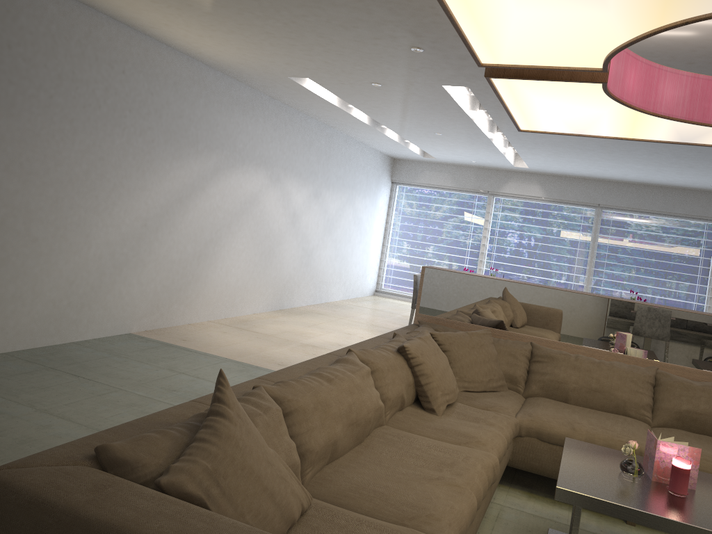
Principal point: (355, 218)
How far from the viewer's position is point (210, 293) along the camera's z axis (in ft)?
20.9

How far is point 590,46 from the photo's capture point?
6.54 ft

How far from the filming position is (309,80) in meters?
6.22

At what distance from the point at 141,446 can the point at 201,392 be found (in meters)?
2.69

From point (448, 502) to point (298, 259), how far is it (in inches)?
247

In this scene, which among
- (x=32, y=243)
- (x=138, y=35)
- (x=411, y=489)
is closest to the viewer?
(x=411, y=489)

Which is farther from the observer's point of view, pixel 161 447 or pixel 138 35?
pixel 138 35

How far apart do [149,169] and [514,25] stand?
4.07 meters

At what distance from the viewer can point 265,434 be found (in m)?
1.72

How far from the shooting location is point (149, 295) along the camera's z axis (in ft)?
18.0

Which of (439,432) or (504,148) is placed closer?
(439,432)

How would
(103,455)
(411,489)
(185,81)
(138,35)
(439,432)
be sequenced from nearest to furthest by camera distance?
1. (103,455)
2. (411,489)
3. (439,432)
4. (138,35)
5. (185,81)

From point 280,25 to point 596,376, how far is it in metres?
3.00

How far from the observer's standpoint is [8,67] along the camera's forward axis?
3.95 m

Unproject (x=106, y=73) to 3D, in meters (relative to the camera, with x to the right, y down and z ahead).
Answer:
(-1.91, -1.11, 4.70)

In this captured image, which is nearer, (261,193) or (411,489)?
(411,489)

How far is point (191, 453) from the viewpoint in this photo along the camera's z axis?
4.58ft

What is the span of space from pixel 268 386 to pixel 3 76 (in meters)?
3.11

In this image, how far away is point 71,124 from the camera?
4463 millimetres

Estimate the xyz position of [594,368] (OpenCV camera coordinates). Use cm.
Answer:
(135, 85, 349)

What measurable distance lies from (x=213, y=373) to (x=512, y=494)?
90.9 inches

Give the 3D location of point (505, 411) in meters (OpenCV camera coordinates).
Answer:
(0.77, 0.99, 3.17)

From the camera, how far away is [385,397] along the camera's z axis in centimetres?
268
